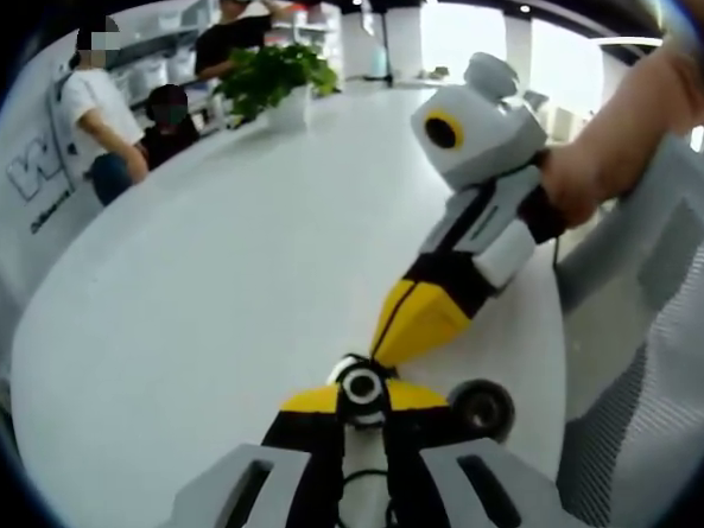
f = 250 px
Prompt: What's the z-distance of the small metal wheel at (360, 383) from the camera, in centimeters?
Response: Close to 12.5 centimeters.

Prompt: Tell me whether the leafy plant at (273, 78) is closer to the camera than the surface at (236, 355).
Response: no

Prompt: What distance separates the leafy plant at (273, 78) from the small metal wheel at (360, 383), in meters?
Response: About 0.695 meters.

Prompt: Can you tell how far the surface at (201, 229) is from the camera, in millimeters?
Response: Roughly 304 millimeters from the viewpoint.

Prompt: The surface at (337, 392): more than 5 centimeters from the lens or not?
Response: yes

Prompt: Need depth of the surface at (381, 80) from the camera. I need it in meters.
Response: Maybe 1.485 meters.

